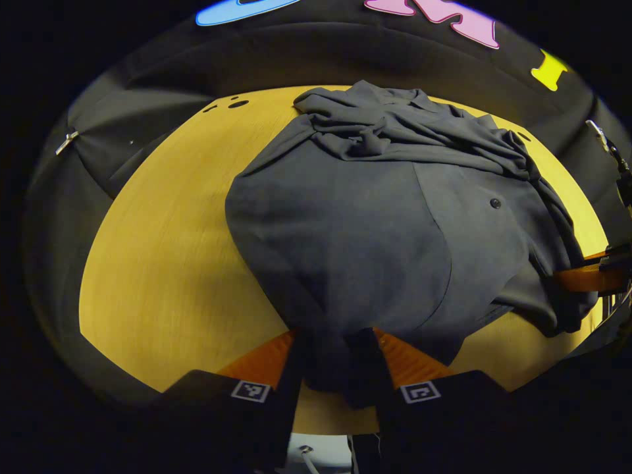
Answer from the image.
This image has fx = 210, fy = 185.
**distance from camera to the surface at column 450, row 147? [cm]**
23 cm

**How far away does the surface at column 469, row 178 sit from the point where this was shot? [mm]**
202 mm

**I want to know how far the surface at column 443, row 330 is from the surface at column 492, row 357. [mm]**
63 mm

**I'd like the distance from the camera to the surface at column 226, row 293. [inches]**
6 in

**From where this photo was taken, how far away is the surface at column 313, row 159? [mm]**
235 mm

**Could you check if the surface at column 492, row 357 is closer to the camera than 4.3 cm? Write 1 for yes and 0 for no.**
0

